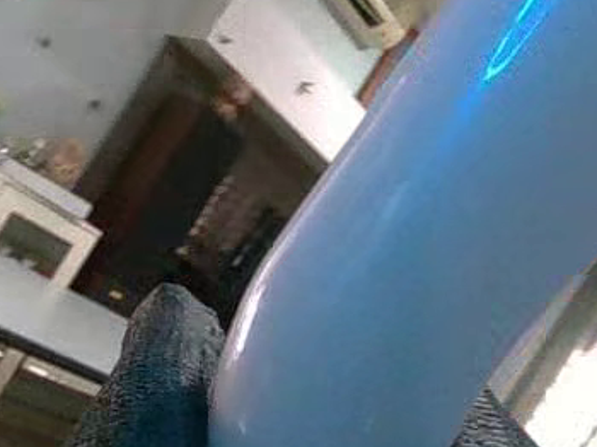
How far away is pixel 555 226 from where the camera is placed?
6.3cm

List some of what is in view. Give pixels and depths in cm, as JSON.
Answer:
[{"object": "blue handle", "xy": [439, 258], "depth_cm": 6.0}]

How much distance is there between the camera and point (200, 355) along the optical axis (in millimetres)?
72

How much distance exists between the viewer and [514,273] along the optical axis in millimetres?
62

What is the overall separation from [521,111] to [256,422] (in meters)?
0.035

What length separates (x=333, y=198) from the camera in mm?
65

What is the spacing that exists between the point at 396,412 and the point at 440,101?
2.7cm

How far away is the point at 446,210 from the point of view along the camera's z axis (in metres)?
0.061

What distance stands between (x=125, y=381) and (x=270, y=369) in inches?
0.64

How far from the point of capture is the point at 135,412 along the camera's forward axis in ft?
0.203

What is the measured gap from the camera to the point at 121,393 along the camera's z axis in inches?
2.55

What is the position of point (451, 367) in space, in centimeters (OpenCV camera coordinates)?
(1.3, 1.3, 6.1)

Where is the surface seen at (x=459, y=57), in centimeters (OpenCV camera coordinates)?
(1.4, -1.5, 6.5)

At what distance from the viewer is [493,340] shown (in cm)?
6.3

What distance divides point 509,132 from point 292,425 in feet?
0.102
